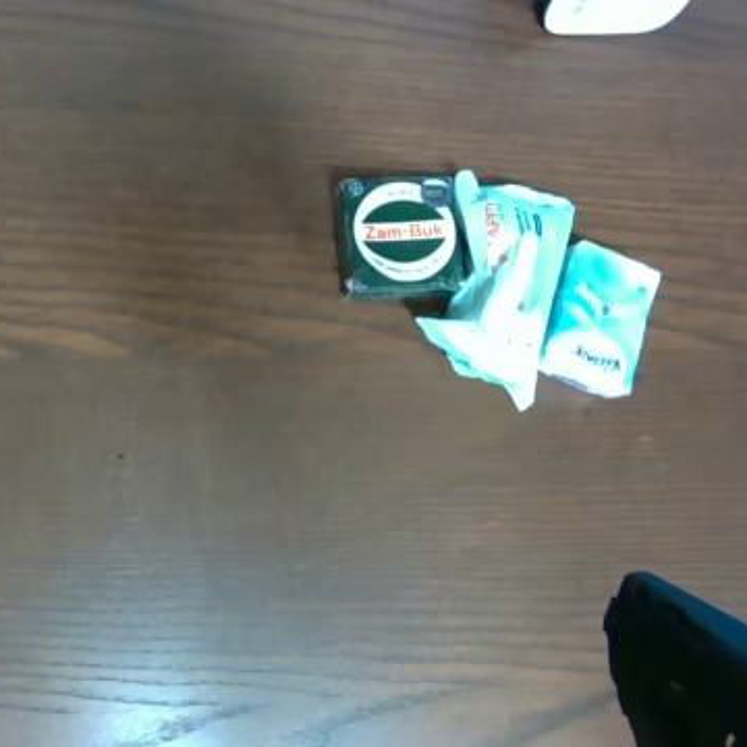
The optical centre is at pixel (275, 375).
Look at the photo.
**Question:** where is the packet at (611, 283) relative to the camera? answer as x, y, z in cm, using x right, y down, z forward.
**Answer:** 18.2, -5.0, 36.5

